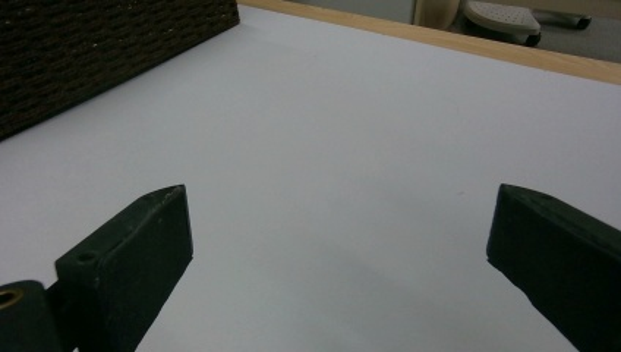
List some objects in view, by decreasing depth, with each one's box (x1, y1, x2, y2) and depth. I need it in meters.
1. office chair: [464, 1, 592, 47], 1.556 m
2. dark brown wicker basket: [0, 0, 239, 141], 0.340 m

